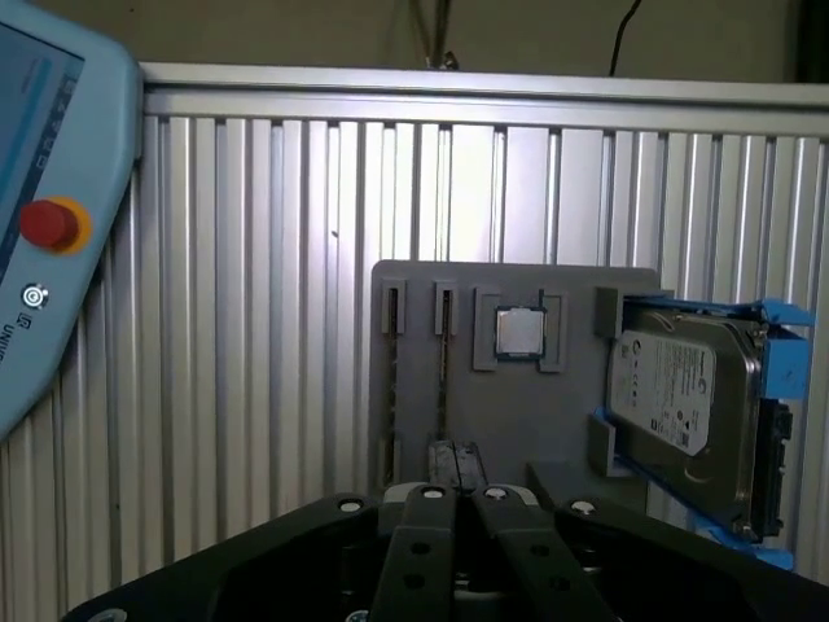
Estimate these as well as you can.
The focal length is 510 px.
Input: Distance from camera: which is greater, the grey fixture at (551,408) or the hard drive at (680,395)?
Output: grey fixture
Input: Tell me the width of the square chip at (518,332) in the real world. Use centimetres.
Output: 3
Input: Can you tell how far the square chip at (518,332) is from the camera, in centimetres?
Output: 35
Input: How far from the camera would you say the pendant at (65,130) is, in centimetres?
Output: 32
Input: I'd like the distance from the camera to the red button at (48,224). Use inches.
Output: 12
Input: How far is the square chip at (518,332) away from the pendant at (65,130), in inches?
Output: 13
